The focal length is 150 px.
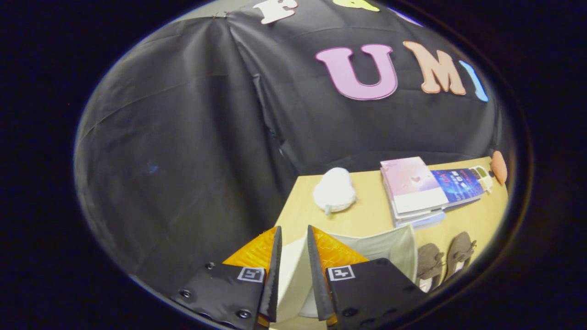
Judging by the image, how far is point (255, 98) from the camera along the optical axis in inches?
24.26

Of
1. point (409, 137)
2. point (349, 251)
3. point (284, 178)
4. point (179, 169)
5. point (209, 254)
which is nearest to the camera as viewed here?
point (349, 251)

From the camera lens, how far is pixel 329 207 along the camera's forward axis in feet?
1.422

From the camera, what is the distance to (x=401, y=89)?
43.4 centimetres

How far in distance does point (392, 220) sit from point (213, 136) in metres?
0.636

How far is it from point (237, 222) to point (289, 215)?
198 mm

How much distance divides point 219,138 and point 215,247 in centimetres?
44.0

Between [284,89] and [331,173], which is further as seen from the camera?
[284,89]

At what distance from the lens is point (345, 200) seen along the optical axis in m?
0.430

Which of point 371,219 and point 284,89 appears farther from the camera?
point 284,89

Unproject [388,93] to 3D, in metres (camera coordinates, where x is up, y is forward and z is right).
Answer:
(0.386, 0.478, 0.393)

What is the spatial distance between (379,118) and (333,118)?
0.714 ft

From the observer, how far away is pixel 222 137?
47.7 cm

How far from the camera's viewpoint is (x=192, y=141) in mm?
369

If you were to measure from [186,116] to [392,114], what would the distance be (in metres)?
0.804

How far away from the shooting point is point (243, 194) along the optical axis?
56.2cm

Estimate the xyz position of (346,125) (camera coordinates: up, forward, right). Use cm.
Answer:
(24.9, 65.6, 23.2)

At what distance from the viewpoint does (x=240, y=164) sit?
569 mm

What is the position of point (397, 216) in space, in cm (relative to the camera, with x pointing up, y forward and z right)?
(-12.6, 29.4, 24.5)

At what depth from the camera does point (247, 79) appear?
55.0 cm

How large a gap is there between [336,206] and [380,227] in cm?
15.6

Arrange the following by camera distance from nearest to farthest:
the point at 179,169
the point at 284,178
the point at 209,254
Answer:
the point at 179,169 < the point at 209,254 < the point at 284,178

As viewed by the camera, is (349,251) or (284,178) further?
(284,178)
